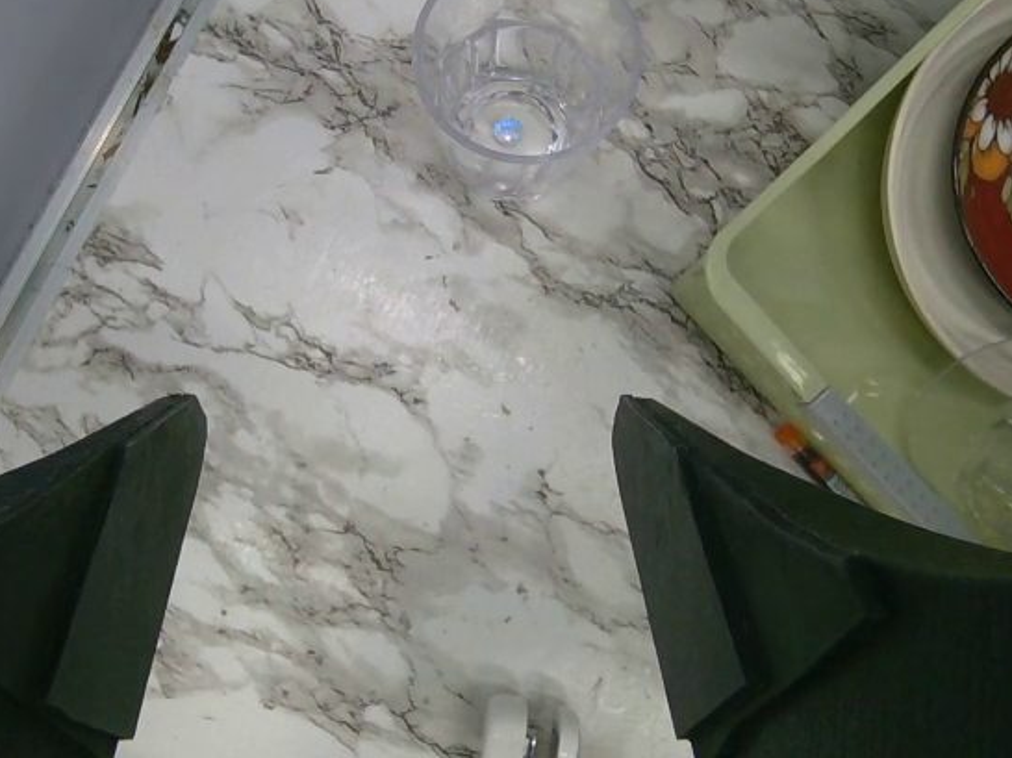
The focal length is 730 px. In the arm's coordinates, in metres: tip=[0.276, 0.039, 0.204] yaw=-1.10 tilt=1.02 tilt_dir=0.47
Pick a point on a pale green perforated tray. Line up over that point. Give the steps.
Pale green perforated tray: pixel (794, 290)
Spot straight below the gripper: (429, 422)
Offset right in the image ≈ 0.173 m
Offset up in the image ≈ 0.061 m
Image right, in the arm's axes = (cos(yaw), sin(yaw)) = (cos(-1.10), sin(-1.10)) = (0.454, -0.891)
Image up, in the arm's axes = (-sin(yaw), cos(yaw)) = (0.891, 0.454)
Move = offset right * image right + offset up * image up = 0.173 * (0.454, -0.891) + 0.061 * (0.891, 0.454) = (0.133, -0.126) m
New position = tip + move = (0.276, 0.039) + (0.133, -0.126) = (0.409, -0.087) m
Distance to move = sqrt(0.133^2 + (-0.126)^2) = 0.183 m
Lined up to begin with (within 0.02 m)? 0.183 >= 0.02, so no
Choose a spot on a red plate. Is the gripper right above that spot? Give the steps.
Red plate: pixel (992, 128)
Spot straight below the gripper: (429, 422)
Offset right in the image ≈ 0.253 m
Offset up in the image ≈ 0.128 m
Image right, in the arm's axes = (cos(yaw), sin(yaw)) = (cos(-1.10), sin(-1.10)) = (0.454, -0.891)
Image up, in the arm's axes = (-sin(yaw), cos(yaw)) = (0.891, 0.454)
Move = offset right * image right + offset up * image up = 0.253 * (0.454, -0.891) + 0.128 * (0.891, 0.454) = (0.229, -0.167) m
New position = tip + move = (0.276, 0.039) + (0.229, -0.167) = (0.505, -0.128) m
Distance to move = sqrt(0.229^2 + (-0.167)^2) = 0.283 m
Lined up (within 0.02 m)? 0.283 >= 0.02, so no
